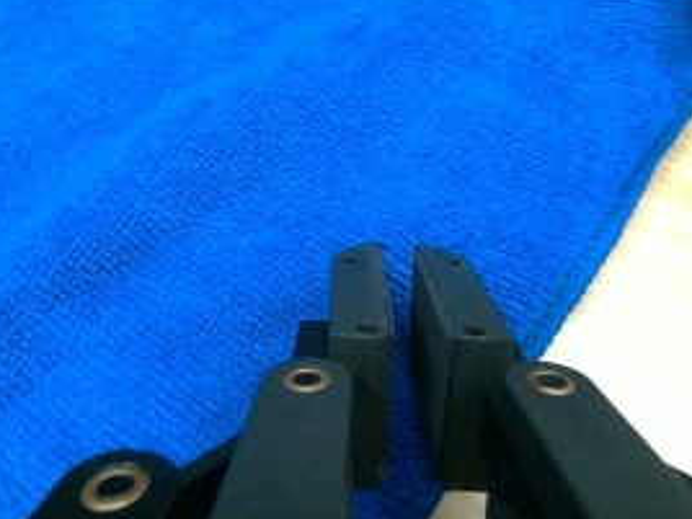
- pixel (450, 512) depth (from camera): 0.096m
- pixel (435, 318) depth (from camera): 0.078m
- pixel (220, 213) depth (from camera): 0.111m
